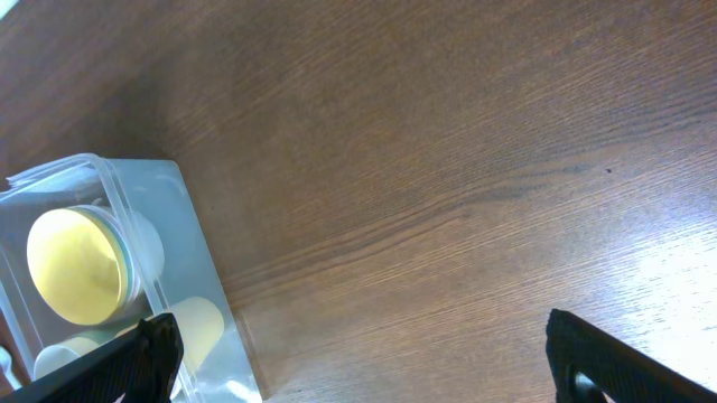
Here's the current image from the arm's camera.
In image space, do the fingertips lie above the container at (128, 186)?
No
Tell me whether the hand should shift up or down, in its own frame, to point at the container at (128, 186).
Down
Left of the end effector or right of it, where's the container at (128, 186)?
Left
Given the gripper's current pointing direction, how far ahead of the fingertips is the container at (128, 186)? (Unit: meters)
0.212 m
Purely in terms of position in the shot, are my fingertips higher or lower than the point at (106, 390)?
Higher
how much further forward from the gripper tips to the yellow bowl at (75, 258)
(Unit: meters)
0.227 m
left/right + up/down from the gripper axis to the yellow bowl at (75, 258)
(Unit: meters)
Left by 0.279 m; down by 0.129 m
